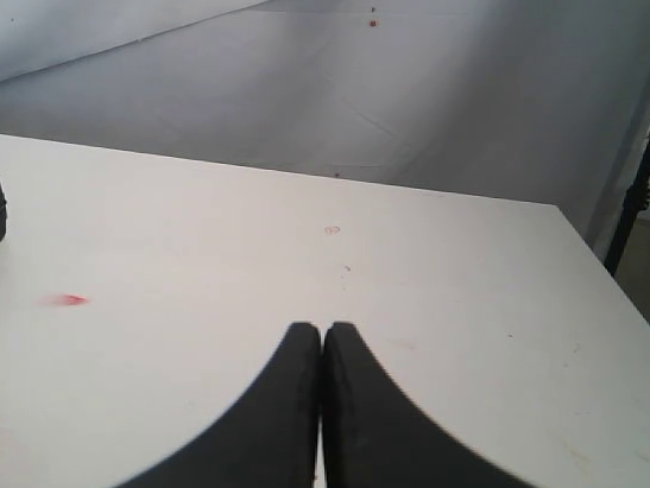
**Please estimate how far the spot at pixel (75, 17) lies from the spot at pixel (340, 13).
[a] 23.7 inches
[b] 35.6 inches
[c] 15.7 inches**
[c] 15.7 inches

**distance from the spot at pixel (250, 179) to the spot at pixel (522, 457)?
[a] 4.8 inches
[b] 8.8 inches
[c] 2.6 inches
[d] 16.3 inches**
[d] 16.3 inches

**Determine whether the spot at pixel (250, 179) is positioned farther from the camera than the spot at pixel (75, 17).
[a] Yes
[b] No**
[b] No

**From the camera's point of view, is the spot at pixel (522, 457) more than 21 inches away?
[a] Yes
[b] No**
[b] No

**How far does the spot at pixel (98, 202) lie from the point of view of this shot?
[a] 15.4 inches
[b] 22.4 inches
[c] 10.6 inches
[d] 32.5 inches**
[b] 22.4 inches

**depth from camera for the spot at pixel (512, 467)
[a] 55.0 inches
[b] 14.4 inches
[c] 28.1 inches**
[b] 14.4 inches

